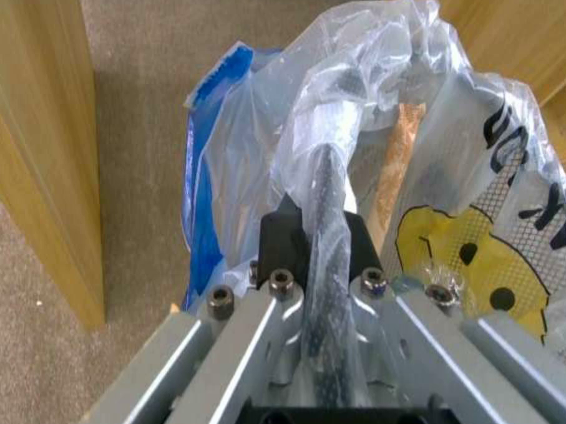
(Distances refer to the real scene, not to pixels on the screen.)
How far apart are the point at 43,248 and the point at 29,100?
99mm

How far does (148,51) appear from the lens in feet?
2.132

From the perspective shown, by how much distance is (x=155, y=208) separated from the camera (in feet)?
1.707

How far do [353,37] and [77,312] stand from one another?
1.300 feet

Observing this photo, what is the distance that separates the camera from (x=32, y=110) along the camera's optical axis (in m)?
0.212

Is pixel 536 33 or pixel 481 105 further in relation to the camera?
pixel 536 33

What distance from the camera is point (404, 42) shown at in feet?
0.469

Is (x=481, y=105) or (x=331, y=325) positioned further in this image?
(x=481, y=105)

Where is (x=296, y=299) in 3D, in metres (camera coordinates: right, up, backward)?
(0.004, -0.021, -0.097)

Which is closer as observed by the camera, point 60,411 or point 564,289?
point 564,289

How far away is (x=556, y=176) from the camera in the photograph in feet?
0.594

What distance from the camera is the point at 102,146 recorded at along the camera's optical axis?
534mm

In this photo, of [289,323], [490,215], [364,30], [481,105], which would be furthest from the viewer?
[490,215]

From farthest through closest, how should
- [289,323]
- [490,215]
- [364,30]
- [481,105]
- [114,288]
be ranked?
[114,288] > [490,215] > [481,105] > [364,30] > [289,323]

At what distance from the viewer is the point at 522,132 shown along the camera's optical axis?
17.6cm

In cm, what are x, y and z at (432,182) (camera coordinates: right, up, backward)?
(9.9, 1.5, -20.3)

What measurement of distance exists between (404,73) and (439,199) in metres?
0.089

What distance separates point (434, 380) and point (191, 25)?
31.05 inches

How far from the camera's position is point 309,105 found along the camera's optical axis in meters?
0.126

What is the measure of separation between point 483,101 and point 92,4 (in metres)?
0.780

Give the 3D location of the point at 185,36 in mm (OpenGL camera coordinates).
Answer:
(-229, 309, -700)

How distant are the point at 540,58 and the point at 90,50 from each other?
0.798 m

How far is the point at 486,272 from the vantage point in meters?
0.214
